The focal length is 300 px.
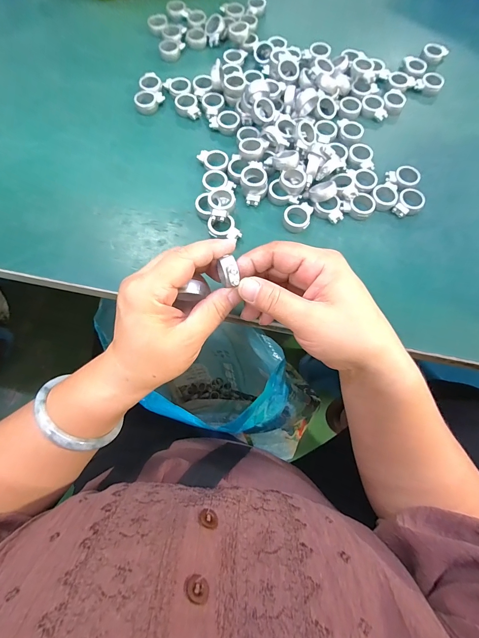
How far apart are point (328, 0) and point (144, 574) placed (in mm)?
682

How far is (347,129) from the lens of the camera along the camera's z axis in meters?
0.33

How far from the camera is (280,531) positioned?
198mm

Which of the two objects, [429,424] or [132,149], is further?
[132,149]

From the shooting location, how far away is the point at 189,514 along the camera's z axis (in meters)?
0.20

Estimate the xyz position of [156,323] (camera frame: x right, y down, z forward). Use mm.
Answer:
(-53, 3, 190)

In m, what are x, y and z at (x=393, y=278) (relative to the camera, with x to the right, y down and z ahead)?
(0.146, -0.038, 0.280)

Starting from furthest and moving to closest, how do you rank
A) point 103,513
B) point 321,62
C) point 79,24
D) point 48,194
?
point 79,24, point 321,62, point 48,194, point 103,513

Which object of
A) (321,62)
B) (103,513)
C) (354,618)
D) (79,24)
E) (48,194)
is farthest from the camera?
(79,24)

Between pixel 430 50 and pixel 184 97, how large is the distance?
0.32m

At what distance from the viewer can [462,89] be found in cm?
36.1

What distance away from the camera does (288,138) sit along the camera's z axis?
0.31m

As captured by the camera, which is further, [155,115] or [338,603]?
[155,115]

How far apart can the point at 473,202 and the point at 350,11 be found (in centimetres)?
34.7

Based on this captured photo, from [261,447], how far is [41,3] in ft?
3.14

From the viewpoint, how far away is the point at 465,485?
22.6 cm

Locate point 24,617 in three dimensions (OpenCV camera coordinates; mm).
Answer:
(-102, 141, 140)

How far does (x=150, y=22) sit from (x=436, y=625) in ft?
2.07

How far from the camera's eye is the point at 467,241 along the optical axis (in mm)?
292

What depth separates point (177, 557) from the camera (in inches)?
6.85

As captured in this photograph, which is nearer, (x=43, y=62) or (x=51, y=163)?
(x=51, y=163)

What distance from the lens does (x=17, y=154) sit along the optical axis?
0.32m

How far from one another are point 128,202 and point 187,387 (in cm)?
60.2
